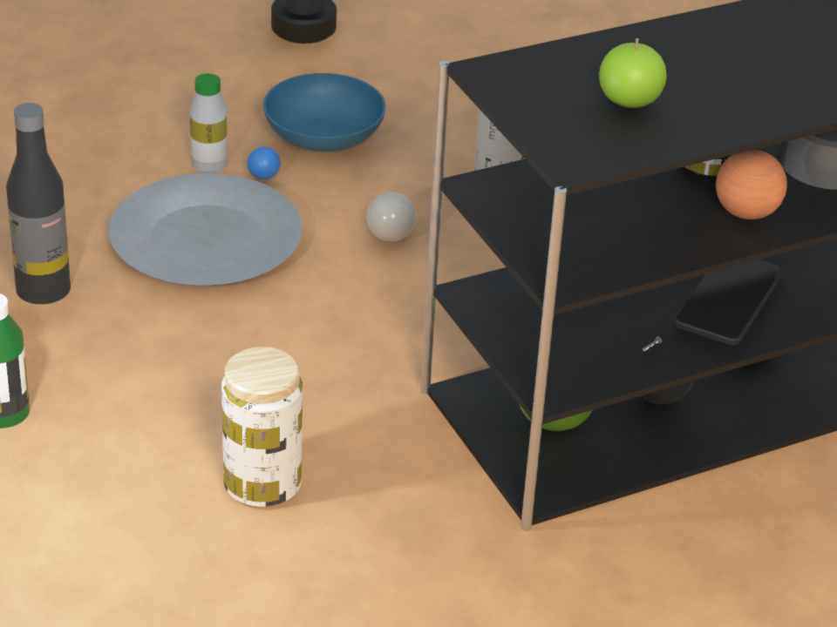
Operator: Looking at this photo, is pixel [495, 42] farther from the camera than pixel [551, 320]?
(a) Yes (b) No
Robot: (a)
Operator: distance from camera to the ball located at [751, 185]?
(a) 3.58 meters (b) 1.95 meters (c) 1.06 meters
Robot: (b)
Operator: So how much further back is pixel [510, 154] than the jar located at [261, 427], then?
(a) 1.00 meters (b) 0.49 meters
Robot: (b)
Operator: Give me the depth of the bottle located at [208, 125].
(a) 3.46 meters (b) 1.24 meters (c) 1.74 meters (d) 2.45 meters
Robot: (d)
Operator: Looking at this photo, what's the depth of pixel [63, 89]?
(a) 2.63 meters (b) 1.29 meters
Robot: (a)
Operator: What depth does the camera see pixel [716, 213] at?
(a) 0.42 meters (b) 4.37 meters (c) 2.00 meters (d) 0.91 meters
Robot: (c)
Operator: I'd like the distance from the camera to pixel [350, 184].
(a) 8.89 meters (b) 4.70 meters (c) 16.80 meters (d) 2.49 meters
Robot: (d)
